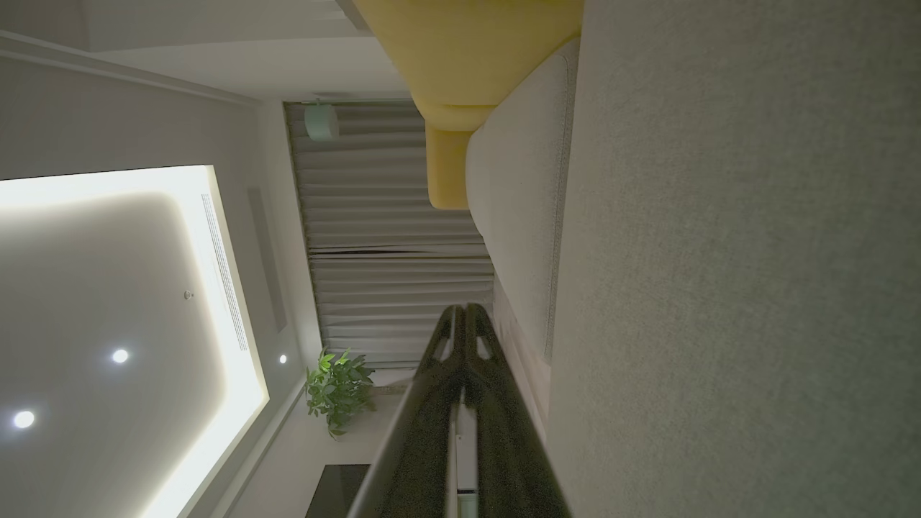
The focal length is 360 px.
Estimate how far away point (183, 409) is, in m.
2.379
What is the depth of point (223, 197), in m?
2.927
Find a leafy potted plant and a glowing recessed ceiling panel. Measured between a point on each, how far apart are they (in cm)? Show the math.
Leafy potted plant: pixel (338, 389), depth ~ 333.6 cm
Glowing recessed ceiling panel: pixel (109, 288), depth ~ 187.9 cm
Offset across the image ~ 123.0 cm
Depth offset = 333.6 - 187.9 = 145.7 cm
Straight-line distance = sqrt(offset across the image**2 + depth offset**2) = sqrt(123.0**2 + 145.7**2) = 190.7 cm
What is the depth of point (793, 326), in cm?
12.8
